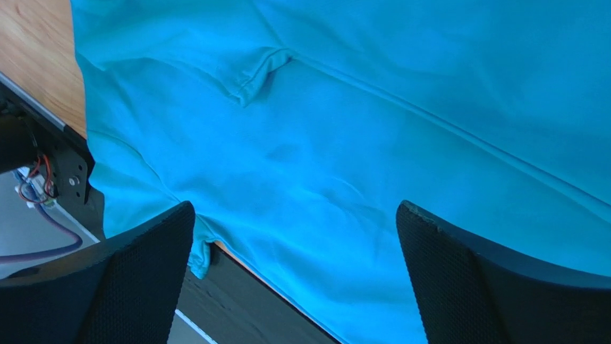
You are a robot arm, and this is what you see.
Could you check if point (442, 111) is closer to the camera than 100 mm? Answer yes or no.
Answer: No
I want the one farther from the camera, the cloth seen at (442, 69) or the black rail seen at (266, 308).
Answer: The black rail
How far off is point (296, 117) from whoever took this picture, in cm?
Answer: Approx. 23.7 cm
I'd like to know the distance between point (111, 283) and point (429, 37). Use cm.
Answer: Approx. 18.4 cm
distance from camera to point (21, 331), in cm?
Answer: Approx. 5.7 cm
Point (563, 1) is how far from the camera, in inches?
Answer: Approx. 6.2 in
